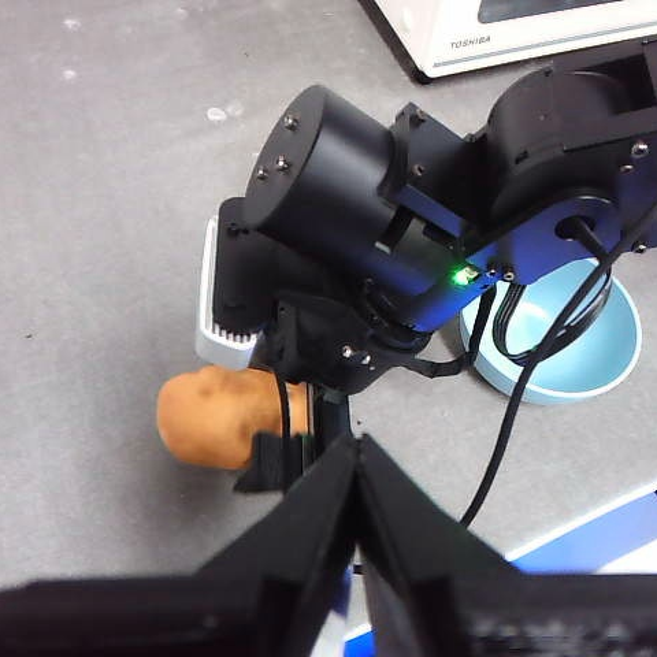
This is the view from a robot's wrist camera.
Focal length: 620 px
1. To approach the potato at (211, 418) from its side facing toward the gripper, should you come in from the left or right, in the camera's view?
right
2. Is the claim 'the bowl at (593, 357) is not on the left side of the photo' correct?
yes
